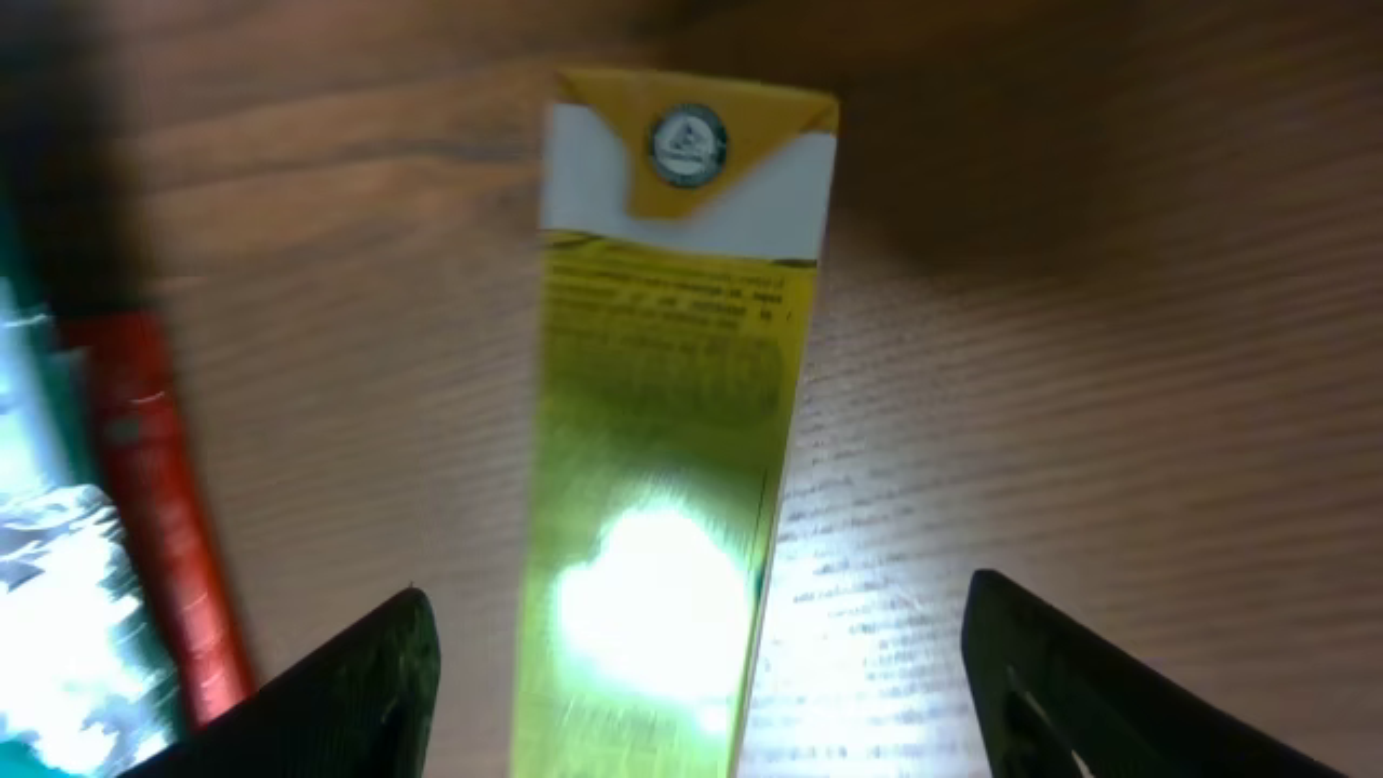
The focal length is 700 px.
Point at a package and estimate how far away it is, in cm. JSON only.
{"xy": [688, 158], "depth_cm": 9.4}
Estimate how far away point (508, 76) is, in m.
0.144
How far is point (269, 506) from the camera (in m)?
0.181
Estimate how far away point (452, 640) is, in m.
0.182
